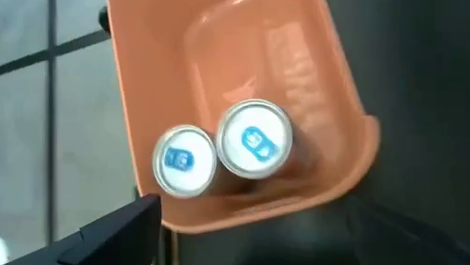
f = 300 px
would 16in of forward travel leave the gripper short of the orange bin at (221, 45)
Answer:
Nope
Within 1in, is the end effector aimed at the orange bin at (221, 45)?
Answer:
Nope
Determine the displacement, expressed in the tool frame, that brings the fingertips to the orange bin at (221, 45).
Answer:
Left 0.7in, up 2.3in, forward 11.6in
